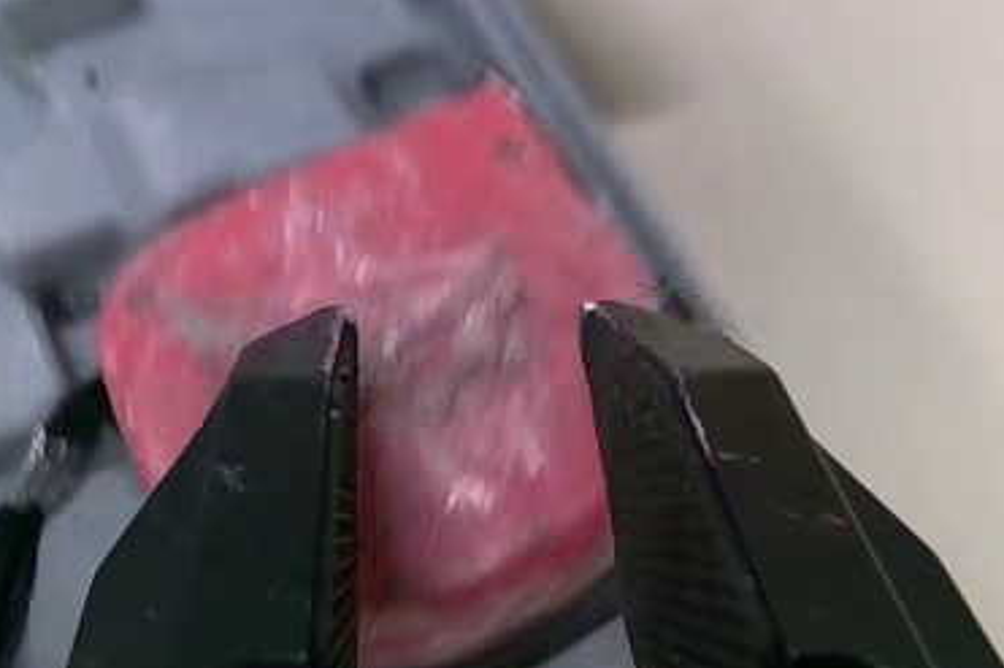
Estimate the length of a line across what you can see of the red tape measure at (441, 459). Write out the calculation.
Actual size ≈ 5.6 cm
Edge pixels: (278, 176), (535, 621)
Apparent size = √((535 − 278)² + (621 − 176)²) = 514 px
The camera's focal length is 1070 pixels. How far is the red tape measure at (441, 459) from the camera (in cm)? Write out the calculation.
Depth = focal length × actual size / apparent size = 1070 × 5.6 / 514 = 11.7 cm
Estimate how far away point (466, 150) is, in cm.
12.8
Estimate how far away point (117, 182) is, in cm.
13.2
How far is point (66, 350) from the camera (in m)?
0.131
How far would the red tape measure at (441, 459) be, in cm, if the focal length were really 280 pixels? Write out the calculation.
Depth = focal length × actual size / apparent size = 280 × 5.6 / 514 = 3.1 cm
